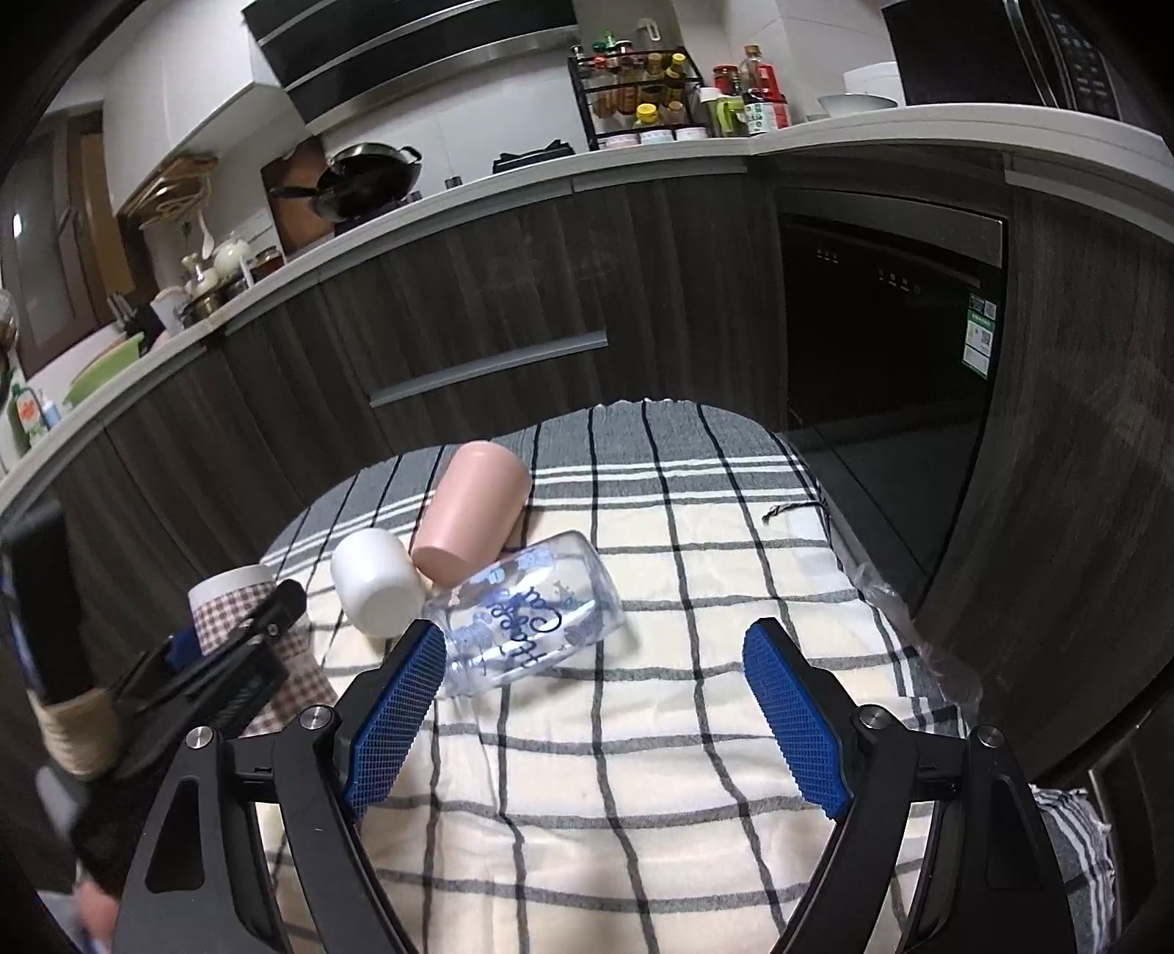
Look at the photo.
[INFO] the pink cup at (467, 525) span: 12 cm
[INFO] gripper opening for the pink cup at (467, 525): 7 cm
[INFO] closer one (the white cup at (376, 581), the checked cream-and-grey cloth at (613, 800)): The checked cream-and-grey cloth
[INFO] the pink cup at (467, 525) distance from lens: 32 cm
